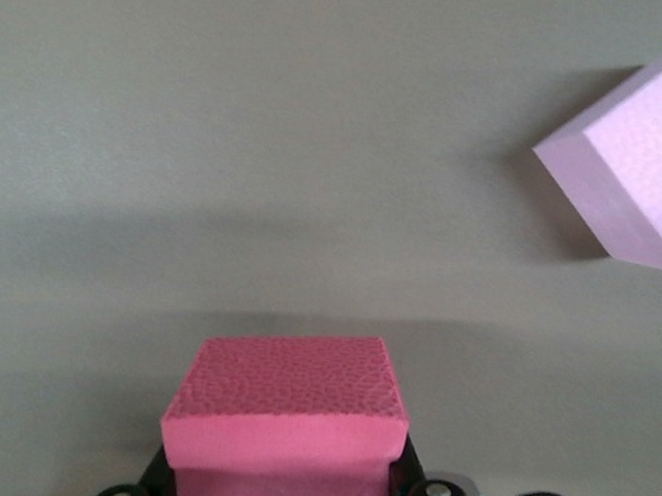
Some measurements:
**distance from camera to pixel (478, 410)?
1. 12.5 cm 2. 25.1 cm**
2.

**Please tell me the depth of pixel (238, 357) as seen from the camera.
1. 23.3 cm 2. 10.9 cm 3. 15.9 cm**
3.

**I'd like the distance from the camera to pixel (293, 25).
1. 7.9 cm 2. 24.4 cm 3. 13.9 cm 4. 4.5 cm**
2.

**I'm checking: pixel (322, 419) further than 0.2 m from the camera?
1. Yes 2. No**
2.

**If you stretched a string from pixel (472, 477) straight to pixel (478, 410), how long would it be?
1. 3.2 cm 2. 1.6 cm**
1.

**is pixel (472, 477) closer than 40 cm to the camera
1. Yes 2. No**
1.

